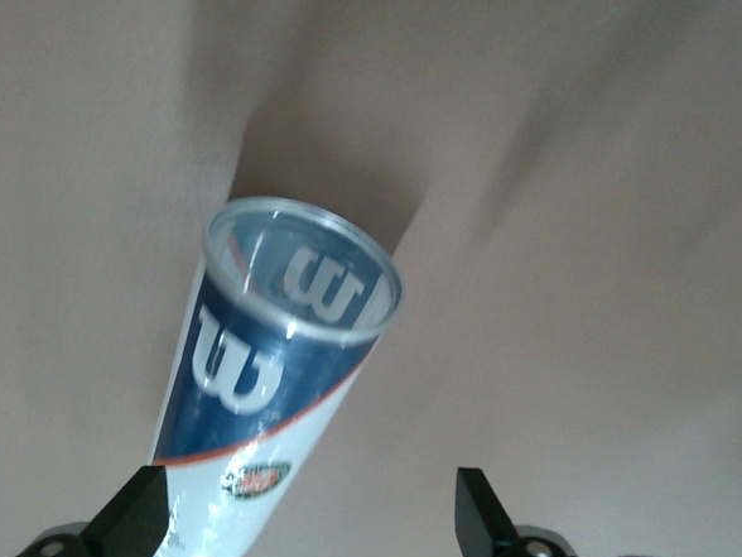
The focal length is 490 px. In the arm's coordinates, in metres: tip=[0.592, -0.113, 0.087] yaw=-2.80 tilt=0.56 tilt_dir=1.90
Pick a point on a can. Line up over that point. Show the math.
Can: at (297, 293)
Going straight down, the gripper lands at: (315, 426)
Gap right in the picture ≈ -0.011 m
Gap up in the picture ≈ 0.018 m
Picture right, in the arm's axes = (cos(yaw), sin(yaw)) = (cos(-2.80), sin(-2.80)) = (-0.942, -0.335)
Picture up, in the arm's axes = (-sin(yaw), cos(yaw)) = (0.335, -0.942)
Move = gap right × picture right + gap up × picture up = -0.011 × (-0.942, -0.335) + 0.018 × (0.335, -0.942) = (0.016, -0.013) m
Target = tip + move = (0.592, -0.113) + (0.016, -0.013) = (0.608, -0.126) m
Distance to move = √(0.016² + (-0.013)²) = 0.021 m
Lined up before moving (within 0.02 m)? 0.021 ≥ 0.02, so no
